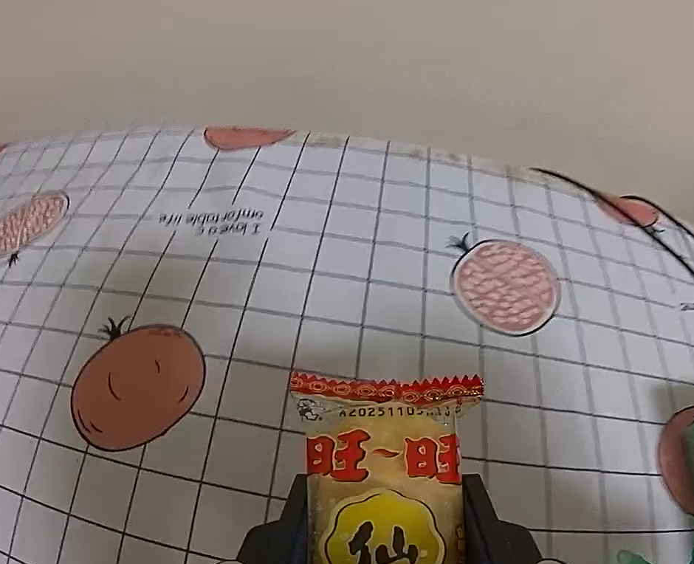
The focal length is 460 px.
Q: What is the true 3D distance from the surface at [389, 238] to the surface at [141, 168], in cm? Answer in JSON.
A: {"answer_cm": 18.0}
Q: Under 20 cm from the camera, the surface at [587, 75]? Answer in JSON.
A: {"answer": false}
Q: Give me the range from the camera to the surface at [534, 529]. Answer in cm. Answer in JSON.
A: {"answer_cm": 14.8}
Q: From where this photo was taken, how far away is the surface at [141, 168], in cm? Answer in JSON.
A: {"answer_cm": 28.7}
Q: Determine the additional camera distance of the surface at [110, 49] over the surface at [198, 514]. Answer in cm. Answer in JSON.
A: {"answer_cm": 15.7}
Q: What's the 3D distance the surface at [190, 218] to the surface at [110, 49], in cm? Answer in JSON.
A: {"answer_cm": 20.1}
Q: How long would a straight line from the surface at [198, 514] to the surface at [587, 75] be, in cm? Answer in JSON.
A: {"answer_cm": 36.0}
